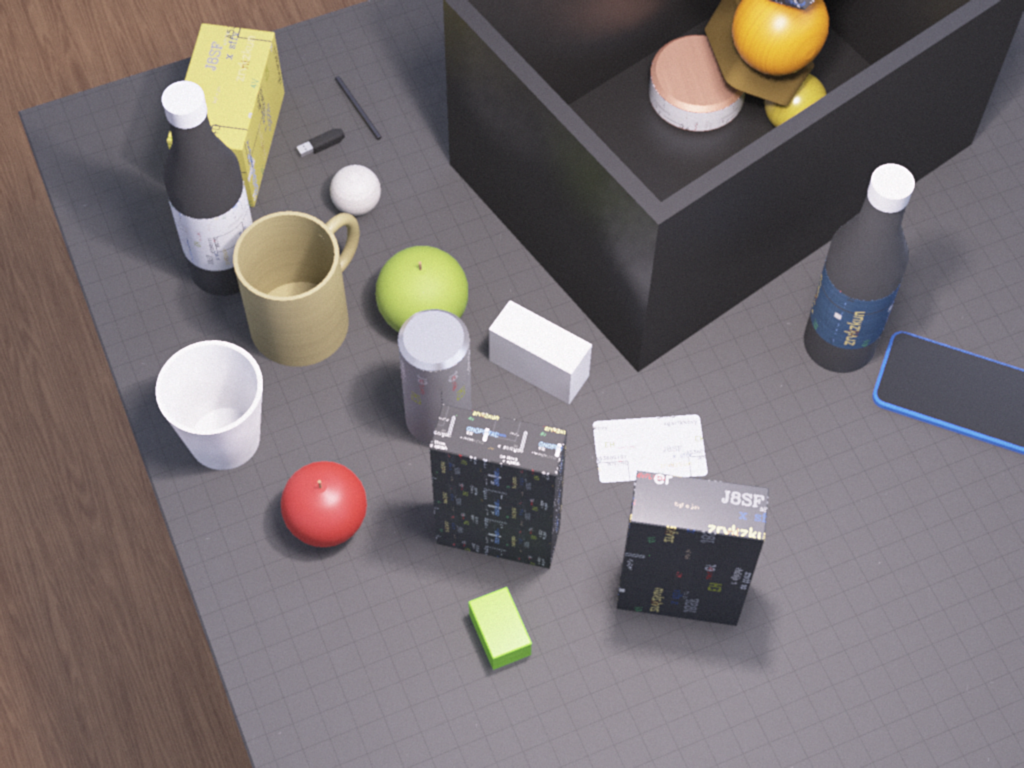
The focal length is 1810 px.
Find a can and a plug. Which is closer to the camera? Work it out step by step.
Can: pixel (433, 368), depth ≈ 133.7 cm
Plug: pixel (321, 142), depth ≈ 158.0 cm
Comparison: 133.7 < 158.0
Closer: can
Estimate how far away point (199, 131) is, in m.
1.347
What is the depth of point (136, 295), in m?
1.519
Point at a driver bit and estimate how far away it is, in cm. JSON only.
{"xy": [358, 108], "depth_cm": 160.6}
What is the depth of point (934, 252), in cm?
154.4
